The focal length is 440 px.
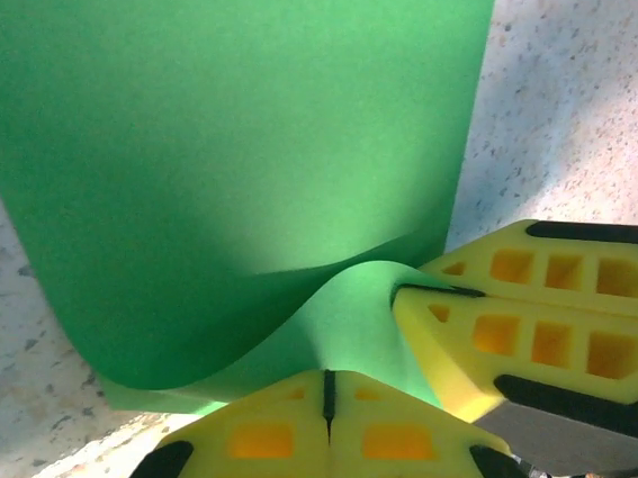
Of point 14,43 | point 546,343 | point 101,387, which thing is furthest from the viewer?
point 546,343

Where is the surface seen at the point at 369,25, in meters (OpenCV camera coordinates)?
(0.010, -0.041, 0.083)

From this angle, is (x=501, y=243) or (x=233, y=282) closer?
(x=233, y=282)

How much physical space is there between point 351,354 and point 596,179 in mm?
171

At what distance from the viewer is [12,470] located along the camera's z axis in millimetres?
72

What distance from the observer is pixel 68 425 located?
2.98 inches

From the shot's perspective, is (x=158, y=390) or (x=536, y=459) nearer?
(x=158, y=390)

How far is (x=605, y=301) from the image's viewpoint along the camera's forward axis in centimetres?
9.8

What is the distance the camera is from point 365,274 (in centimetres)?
11.1

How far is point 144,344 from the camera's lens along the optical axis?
0.079 metres

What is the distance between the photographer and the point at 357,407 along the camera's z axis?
0.242ft

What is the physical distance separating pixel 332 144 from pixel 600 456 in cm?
8.8

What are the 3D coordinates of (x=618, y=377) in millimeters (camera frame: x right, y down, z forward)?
(66, 30, 94)

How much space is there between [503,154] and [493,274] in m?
0.042

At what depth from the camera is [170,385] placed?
8.5 cm

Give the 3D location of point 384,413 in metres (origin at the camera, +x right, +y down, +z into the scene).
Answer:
(0.011, 0.029, 0.072)

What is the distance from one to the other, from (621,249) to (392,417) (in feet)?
0.245

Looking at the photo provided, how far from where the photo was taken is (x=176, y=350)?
3.29 inches

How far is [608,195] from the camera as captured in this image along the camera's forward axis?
232mm

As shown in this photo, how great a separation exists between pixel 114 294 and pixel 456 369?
2.96 inches

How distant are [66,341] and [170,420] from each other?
0.103ft

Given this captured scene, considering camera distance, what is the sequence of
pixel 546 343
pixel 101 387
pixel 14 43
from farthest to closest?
pixel 546 343 > pixel 101 387 > pixel 14 43

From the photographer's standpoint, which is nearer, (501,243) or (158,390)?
(158,390)
